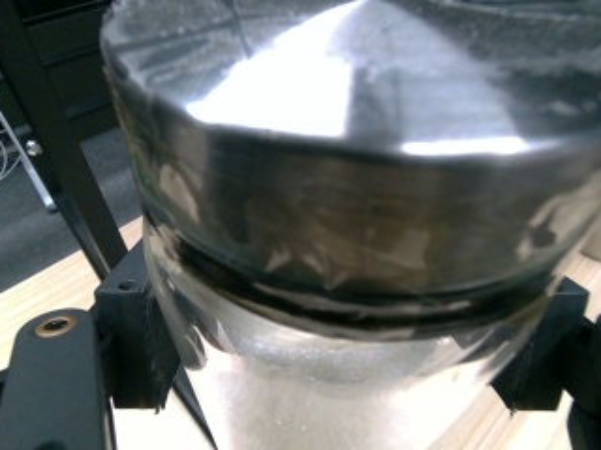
Input: Along the viewing direction, how far away is the surface at (59, 357)? (Unit: centimeters)
Output: The depth is 6.0 cm.
Input: Estimate the distance that separates the surface at (29, 359) and the surface at (115, 297). (Unit: centimeters)
Output: Straight line: 1.6 cm.
Input: Checking: how far is the surface at (59, 357) from the surface at (51, 299)? (Unit: centimeters)
Output: Estimated: 36.9 cm.
Input: Depth to the surface at (115, 297), please. (Unit: centimeters)
Output: About 7.2 cm from the camera.
Input: Tell me the distance from the viewpoint to the surface at (12, 171). (Unit: centimeters)
Output: Approximately 172.8 cm.
